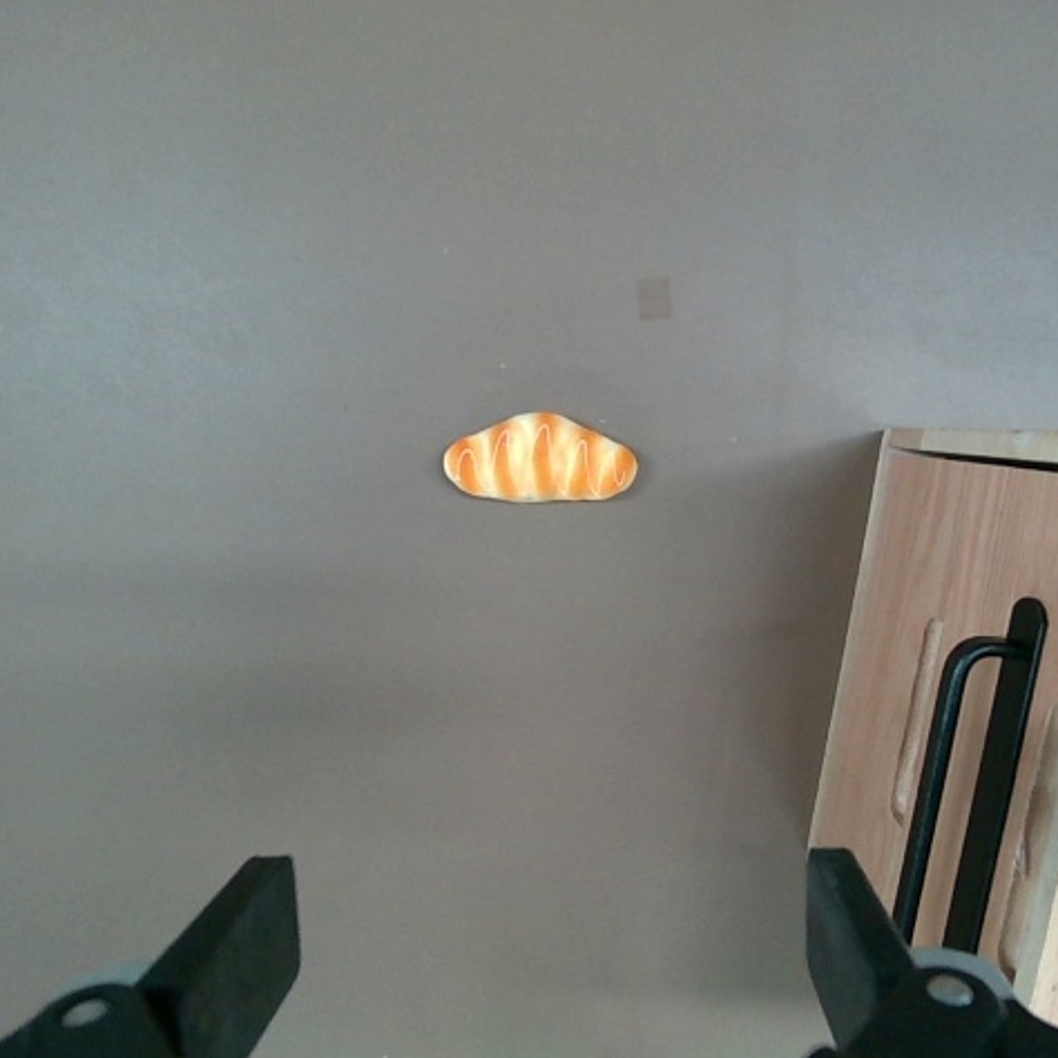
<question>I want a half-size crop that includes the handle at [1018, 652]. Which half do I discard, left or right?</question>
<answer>Left</answer>
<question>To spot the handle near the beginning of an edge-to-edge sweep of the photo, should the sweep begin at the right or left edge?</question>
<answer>Right</answer>
